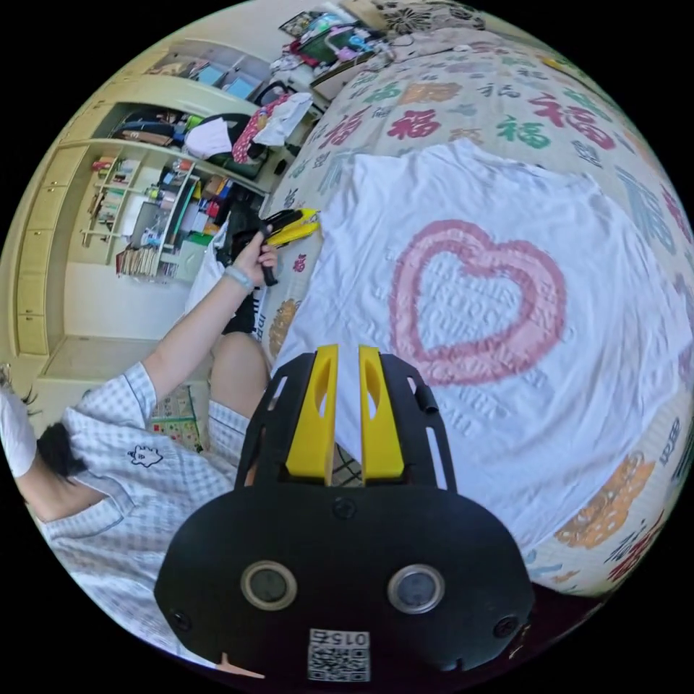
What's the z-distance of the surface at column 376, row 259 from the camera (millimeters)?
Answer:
299 millimeters
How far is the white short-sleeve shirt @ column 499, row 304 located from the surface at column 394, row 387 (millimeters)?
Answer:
200 millimeters
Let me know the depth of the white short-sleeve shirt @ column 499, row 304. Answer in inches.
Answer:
7.5 inches
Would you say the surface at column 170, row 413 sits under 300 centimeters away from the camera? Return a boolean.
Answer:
True
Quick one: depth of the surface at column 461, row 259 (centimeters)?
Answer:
21.8 centimeters
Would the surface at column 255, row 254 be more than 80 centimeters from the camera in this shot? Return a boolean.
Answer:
False
